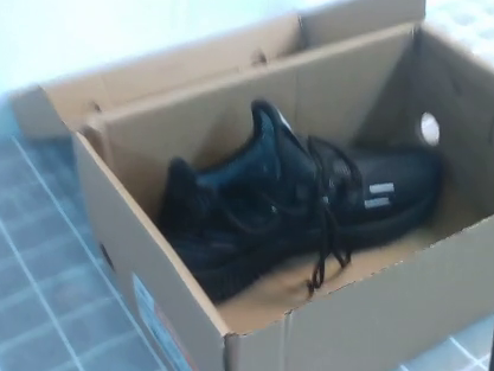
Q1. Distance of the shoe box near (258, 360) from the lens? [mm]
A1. 394

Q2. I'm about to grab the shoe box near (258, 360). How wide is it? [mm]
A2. 339

